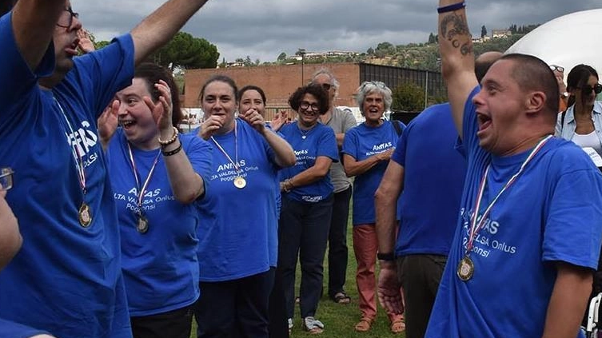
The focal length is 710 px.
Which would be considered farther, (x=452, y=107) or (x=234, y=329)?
(x=234, y=329)

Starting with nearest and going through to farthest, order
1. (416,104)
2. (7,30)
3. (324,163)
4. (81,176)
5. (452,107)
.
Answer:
(7,30) → (81,176) → (452,107) → (324,163) → (416,104)

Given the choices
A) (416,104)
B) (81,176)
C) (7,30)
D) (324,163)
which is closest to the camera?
(7,30)

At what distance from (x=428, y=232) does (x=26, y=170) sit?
2.54 m

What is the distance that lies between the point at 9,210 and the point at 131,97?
95.9 inches

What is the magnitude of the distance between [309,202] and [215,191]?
205 cm

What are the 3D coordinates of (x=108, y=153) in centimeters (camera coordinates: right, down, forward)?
(-107, -8, 394)

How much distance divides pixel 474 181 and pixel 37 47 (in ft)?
5.70

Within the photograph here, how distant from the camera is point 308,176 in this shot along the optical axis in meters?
6.73

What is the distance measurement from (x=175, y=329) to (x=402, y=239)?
143 cm

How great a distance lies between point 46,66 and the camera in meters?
2.14

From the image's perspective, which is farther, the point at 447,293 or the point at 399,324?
the point at 399,324

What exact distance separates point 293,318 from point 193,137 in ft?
11.6

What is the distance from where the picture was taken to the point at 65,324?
2378 millimetres

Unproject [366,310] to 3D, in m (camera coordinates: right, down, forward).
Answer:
(0.65, 1.41, 7.08)

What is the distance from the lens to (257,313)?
4.97m

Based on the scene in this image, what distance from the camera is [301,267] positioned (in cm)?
697

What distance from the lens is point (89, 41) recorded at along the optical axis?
3.03 metres

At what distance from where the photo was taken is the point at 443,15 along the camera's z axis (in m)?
3.15

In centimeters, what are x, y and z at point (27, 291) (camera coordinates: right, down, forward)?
(-89, 40, 231)

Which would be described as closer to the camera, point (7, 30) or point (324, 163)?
point (7, 30)

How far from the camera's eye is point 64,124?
2394 mm

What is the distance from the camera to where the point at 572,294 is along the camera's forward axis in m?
2.43
